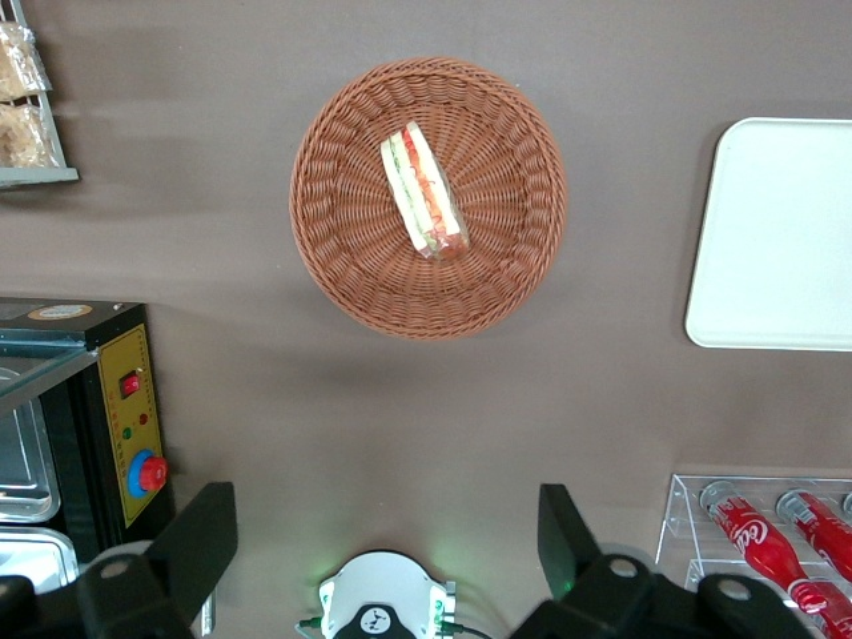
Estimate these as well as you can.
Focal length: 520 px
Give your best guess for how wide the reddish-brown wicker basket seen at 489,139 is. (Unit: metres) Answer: 0.290
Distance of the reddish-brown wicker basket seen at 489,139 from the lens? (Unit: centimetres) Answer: 56.4
